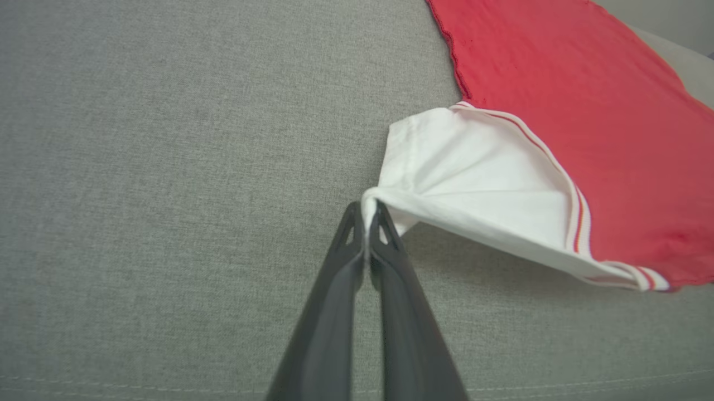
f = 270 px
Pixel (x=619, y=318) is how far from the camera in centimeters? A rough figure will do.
17 cm from the camera.
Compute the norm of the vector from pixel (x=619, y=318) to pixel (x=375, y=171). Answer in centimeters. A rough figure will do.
19 cm
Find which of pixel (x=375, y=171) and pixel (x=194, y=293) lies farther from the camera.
Pixel (x=375, y=171) sits farther back.
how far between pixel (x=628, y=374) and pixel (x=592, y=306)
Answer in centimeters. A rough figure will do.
They're about 5 cm apart.
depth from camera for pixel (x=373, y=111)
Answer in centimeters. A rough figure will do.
The depth is 19 cm.
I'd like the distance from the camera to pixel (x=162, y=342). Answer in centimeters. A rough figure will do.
13 cm or so.
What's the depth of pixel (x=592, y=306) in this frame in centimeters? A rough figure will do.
I'd estimate 17 cm.
